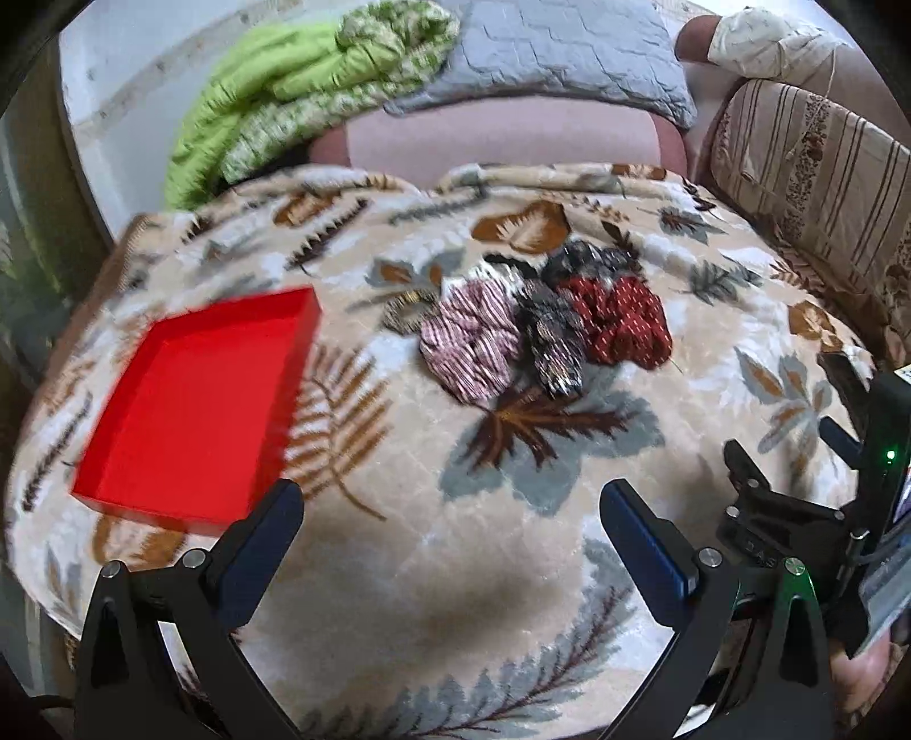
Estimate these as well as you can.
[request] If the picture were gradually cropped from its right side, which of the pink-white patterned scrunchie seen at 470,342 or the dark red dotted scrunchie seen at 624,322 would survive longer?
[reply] the pink-white patterned scrunchie
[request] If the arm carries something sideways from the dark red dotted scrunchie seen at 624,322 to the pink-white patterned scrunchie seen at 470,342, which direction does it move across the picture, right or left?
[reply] left
